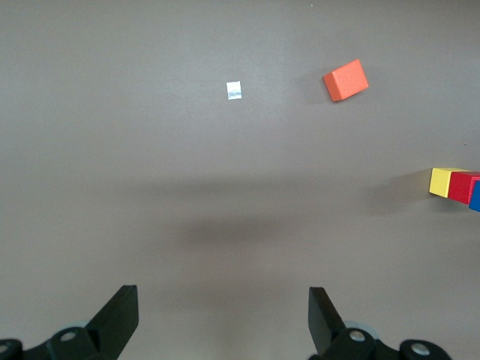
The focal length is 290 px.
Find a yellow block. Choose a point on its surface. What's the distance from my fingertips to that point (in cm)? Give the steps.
Where the fingertips would meet: at (224, 293), depth ~ 16.4 cm
Yellow block: at (442, 181), depth ~ 54.0 cm
Ahead = object depth - fingertip depth = 54.0 - 16.4 = 37.6 cm
Right of the fingertips ~ 38.5 cm
Down from the fingertips ~ -6.6 cm
Straight-line distance = sqrt(ahead**2 + right**2 + down**2) = sqrt(37.6**2 + 38.5**2 + (-6.6)**2) = 54.2 cm
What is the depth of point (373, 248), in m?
0.592
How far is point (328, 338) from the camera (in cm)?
11.5
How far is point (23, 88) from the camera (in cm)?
50.0
